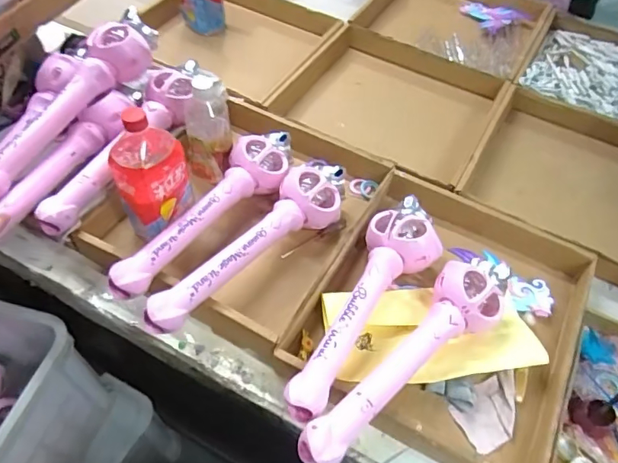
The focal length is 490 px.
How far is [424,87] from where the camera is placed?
1.004 m

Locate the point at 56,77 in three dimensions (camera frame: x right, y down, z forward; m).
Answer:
(-0.390, -0.239, 0.783)

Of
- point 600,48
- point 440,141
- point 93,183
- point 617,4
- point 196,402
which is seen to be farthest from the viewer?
point 617,4

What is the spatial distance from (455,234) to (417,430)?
0.358 m

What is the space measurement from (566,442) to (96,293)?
25.91 inches

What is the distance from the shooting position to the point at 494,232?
0.775 m

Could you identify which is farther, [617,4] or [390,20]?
[617,4]

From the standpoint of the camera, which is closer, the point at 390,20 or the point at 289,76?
the point at 289,76

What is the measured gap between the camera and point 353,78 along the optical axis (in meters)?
1.024

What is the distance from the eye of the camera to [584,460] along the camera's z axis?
575mm

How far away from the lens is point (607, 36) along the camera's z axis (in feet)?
3.607

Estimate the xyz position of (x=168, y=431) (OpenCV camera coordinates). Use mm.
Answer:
(-339, 483, 1204)

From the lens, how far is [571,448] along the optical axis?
58.7 cm

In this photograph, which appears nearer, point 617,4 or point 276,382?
point 276,382

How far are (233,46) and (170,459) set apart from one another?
95.2cm

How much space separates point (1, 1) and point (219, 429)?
1060 mm

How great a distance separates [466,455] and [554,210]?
512mm

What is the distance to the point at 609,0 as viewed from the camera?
1.709 meters

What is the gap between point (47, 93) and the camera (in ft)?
2.550

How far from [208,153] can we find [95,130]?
0.174 m

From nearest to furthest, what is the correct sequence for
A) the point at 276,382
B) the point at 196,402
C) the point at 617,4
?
the point at 276,382 → the point at 196,402 → the point at 617,4

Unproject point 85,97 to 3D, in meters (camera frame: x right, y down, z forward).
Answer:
(-0.335, -0.203, 0.758)

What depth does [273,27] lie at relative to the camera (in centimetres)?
115.6
